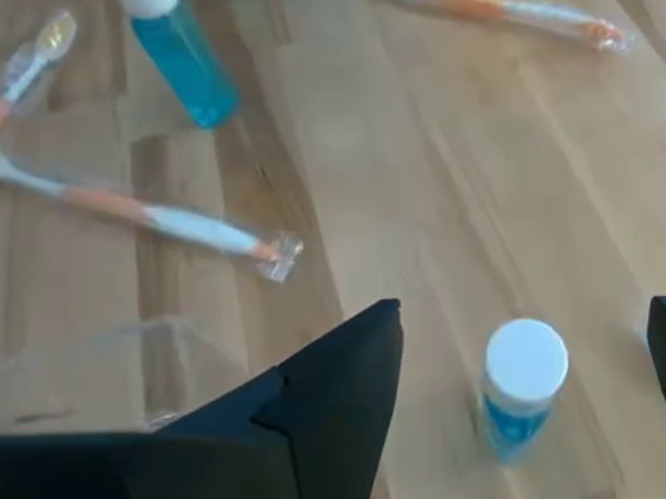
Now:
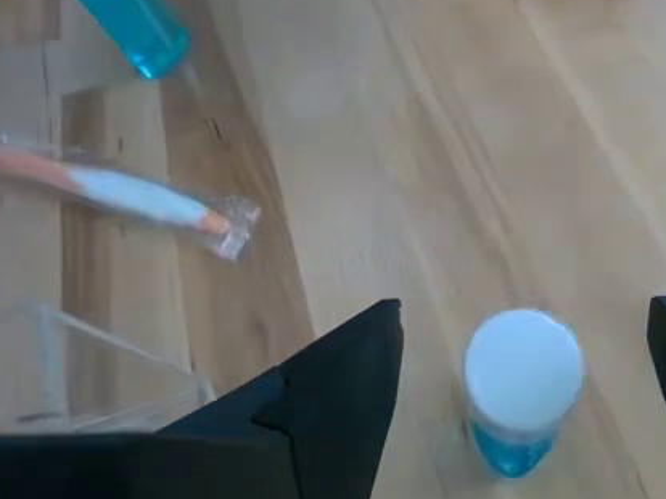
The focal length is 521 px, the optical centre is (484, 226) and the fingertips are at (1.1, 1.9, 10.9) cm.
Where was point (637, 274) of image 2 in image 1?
[614, 295]
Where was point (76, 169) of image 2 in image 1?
[147, 206]
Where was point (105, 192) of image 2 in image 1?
[172, 225]
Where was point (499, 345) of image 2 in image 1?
[510, 345]
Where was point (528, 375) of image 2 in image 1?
[529, 365]
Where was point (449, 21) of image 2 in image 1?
[460, 82]
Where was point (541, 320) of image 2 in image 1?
[540, 327]
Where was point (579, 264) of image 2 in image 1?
[568, 286]
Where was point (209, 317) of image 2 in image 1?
[264, 330]
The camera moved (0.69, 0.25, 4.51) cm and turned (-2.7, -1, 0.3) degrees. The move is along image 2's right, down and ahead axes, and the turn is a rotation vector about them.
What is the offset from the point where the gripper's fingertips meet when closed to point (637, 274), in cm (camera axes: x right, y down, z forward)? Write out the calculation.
In image 1: (614, 295)
Lens distortion: small
With the camera's turn undone = (614, 295) rotated by (2.7, 1, -0.3) degrees = (623, 270)
Parallax in x = 623 - 637 = -14 px
Pixels from centre = 623 - 484 = 139 px
Depth = (focal length * move right - pixels from centre * move ahead) / parallax = (521 * 0.69 - 139 * 4.51) / (-14) = (359.49 - 626.89) / (-14) = -267.4 / (-14) = 19.1 cm
Right of the camera = (x - centre x) * depth / focal length = (637 - 484) * 19.1 / 521 = 5.6 cm
Down from the camera = (y - centre y) * depth / focal length = (274 - 226) * 19.1 / 521 = 1.8 cm
Offset = (right, down, depth) - fingertips = (5.6, 1.8, 19.1) - (1.1, 1.9, 10.9) = (4.5, -0.1, 8.2) cm
Between the fingers? no
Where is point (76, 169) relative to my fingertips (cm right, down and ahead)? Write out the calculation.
In image 1: (147, 206)
Lens distortion: small
With the camera's turn undone = (147, 206) rotated by (2.7, 1, -0.3) degrees = (159, 183)
Parallax in x = 159 - 76 = 83 px
Pixels from centre = 159 - 484 = -325 px
Depth = (focal length * move right - pixels from centre * move ahead) / parallax = (521 * 0.69 - (-325) * 4.51) / 83 = (359.49 - (-1465.75)) / 83 = 1825.24 / 83 = 22.0 cm
Right of the camera: about -17.5 cm
Down from the camera: about -2.4 cm
Offset = (right, down, depth) - fingertips = (-17.5, -2.4, 22.0) - (1.1, 1.9, 10.9) = (-18.6, -4.3, 11.1) cm
Between the fingers? no
